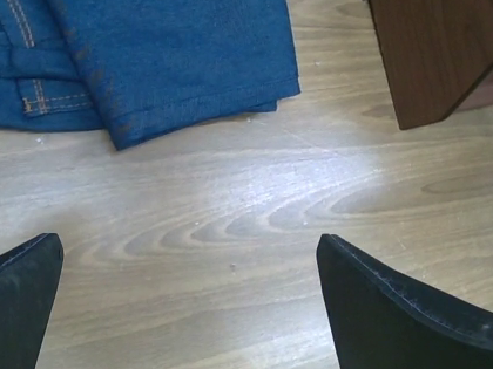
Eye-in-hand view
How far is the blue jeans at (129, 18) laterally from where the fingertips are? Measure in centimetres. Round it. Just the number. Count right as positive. -5
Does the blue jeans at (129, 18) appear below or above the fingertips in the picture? above
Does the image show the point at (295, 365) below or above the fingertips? below
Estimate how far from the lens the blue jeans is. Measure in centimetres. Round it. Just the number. 30
